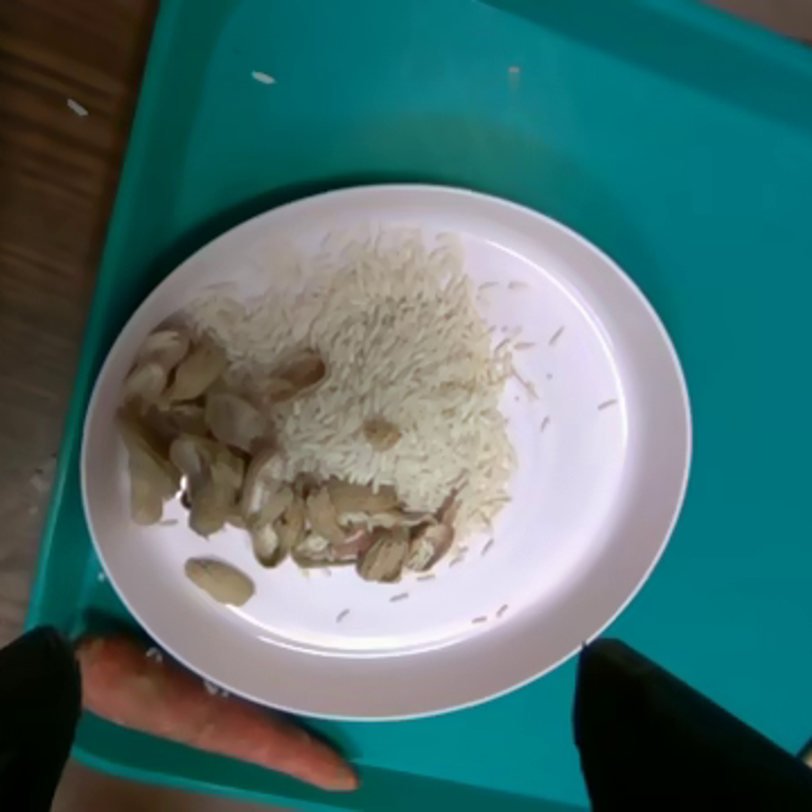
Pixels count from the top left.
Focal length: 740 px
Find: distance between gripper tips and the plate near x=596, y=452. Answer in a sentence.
The separation between the fingertips and the plate near x=596, y=452 measures 173 mm.
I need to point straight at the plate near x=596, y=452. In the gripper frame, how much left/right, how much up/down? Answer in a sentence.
In the gripper's own frame, pointing the fingers straight at the plate near x=596, y=452 calls for a shift of 89 mm right and 48 mm down.
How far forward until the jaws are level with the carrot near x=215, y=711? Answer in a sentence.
The forward offset of the carrot near x=215, y=711 from the gripper's fingertips along the gripper's axis is 123 mm.
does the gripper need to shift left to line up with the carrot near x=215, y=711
Yes
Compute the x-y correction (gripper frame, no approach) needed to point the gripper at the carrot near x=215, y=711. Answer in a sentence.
The sideways and vertical offset from the gripper's axis to the carrot near x=215, y=711 is 42 mm left and 148 mm down.
